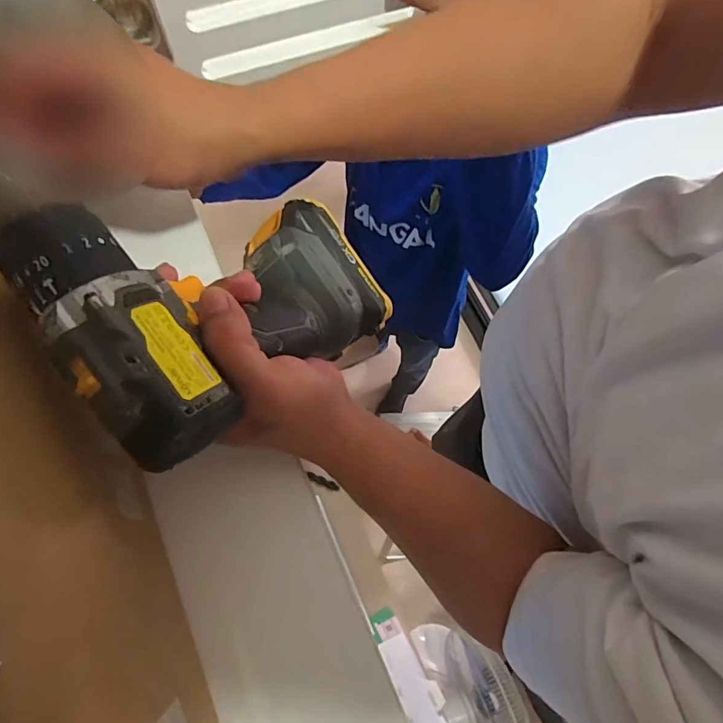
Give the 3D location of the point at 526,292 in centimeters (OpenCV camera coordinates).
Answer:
(14.7, -6.1, 40.5)

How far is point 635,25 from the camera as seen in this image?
0.832 feet

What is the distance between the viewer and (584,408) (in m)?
0.290

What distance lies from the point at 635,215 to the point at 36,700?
0.414m

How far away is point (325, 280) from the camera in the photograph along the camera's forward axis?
0.308 metres

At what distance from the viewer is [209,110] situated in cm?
25.3

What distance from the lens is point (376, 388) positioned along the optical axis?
210.2cm

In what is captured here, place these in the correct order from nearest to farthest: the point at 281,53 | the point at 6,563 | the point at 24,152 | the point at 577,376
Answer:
the point at 6,563 → the point at 24,152 → the point at 577,376 → the point at 281,53

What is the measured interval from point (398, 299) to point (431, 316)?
10.2 cm

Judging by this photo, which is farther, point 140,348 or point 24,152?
point 24,152

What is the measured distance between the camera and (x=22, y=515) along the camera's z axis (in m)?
0.171

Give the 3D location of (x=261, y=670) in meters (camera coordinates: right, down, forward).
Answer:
(-0.057, 0.178, 0.254)

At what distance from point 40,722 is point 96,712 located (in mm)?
17

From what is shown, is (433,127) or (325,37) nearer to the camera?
(433,127)

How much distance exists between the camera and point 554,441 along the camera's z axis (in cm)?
34.1

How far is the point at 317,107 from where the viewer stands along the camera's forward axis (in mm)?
266

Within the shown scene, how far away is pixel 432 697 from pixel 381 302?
1.122 meters

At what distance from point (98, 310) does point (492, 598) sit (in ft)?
1.010

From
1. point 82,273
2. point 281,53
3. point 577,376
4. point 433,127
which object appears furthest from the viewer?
point 281,53

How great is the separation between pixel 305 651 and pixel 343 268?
0.248m

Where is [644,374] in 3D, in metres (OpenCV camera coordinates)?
(0.155, 0.008, 0.250)

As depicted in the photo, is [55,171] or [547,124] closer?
[55,171]

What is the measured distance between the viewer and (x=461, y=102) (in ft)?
0.879
